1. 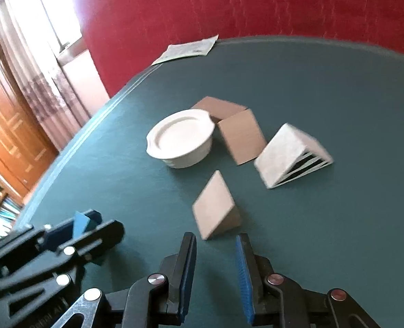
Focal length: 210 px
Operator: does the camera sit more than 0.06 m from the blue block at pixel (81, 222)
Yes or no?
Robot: Yes.
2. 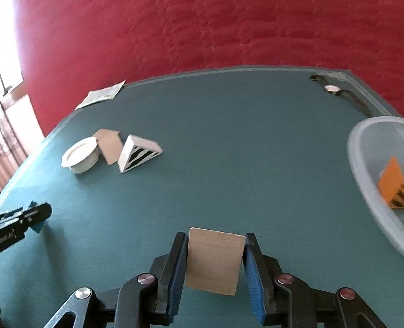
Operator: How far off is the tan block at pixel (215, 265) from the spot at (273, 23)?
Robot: Approximately 0.551 m.
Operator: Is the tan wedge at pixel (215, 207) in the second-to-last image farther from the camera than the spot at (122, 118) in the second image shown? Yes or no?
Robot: No.
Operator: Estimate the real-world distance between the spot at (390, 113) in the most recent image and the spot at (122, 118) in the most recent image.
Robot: Approximately 0.494 m.
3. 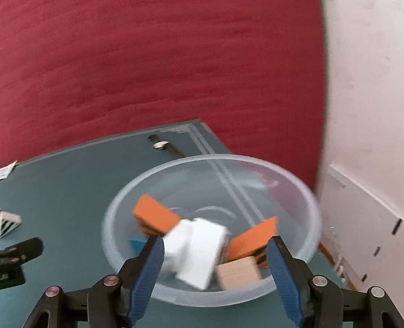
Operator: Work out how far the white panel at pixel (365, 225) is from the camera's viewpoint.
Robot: Approximately 0.578 m.
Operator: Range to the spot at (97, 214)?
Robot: Approximately 0.267 m.
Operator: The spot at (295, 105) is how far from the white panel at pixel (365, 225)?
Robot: Approximately 0.511 m.
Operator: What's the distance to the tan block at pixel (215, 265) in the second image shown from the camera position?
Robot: Approximately 0.106 m.
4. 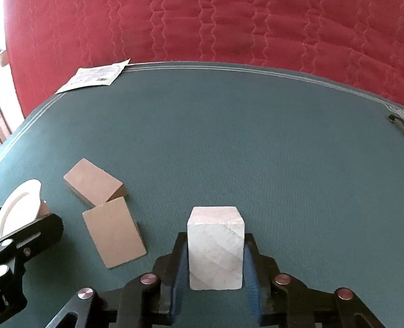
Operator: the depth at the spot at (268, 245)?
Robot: Approximately 0.124 m.
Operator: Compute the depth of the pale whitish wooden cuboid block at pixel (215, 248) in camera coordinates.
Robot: Approximately 0.103 m.
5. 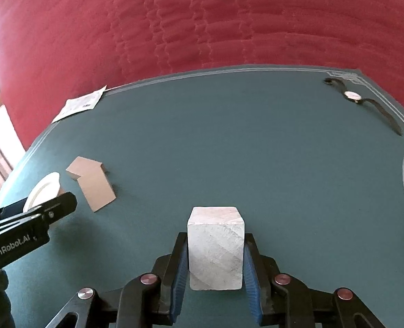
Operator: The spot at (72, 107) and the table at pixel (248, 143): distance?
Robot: Approximately 0.452 m.
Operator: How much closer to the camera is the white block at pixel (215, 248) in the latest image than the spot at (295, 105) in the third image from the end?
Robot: 0.589 m.
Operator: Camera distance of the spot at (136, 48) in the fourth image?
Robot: Approximately 0.393 m.
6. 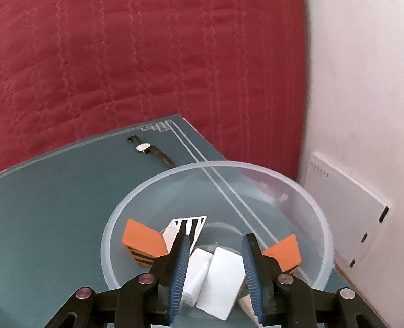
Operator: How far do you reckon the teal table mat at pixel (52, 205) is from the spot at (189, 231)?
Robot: Approximately 0.259 m.
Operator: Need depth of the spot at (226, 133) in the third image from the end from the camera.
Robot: Approximately 0.209 m.
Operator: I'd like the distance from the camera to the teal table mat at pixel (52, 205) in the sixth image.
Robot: Approximately 0.287 m.
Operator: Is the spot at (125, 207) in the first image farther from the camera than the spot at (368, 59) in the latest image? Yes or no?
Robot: No.
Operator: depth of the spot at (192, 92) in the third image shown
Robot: Approximately 0.609 m.
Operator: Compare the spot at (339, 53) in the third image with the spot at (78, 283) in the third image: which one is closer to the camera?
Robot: The spot at (78, 283) in the third image.
